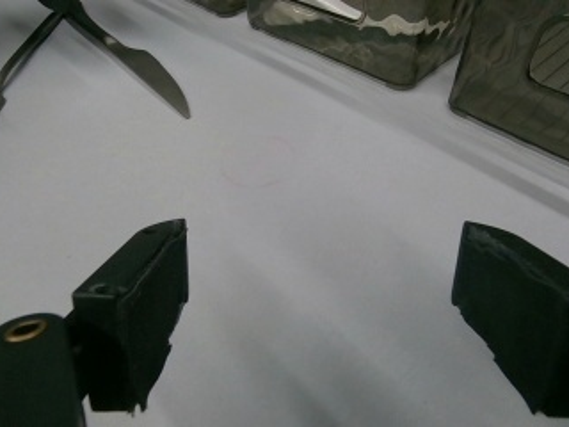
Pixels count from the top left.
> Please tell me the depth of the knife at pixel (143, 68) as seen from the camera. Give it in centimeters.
Looks like 27.3 centimeters.
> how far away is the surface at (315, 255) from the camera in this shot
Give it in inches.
Its depth is about 6.4 inches.
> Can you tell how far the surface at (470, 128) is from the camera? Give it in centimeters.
Close to 20.2 centimeters.
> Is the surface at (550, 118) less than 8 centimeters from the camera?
no
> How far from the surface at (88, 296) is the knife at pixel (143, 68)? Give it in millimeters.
approx 251 millimeters
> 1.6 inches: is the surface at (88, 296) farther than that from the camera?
yes
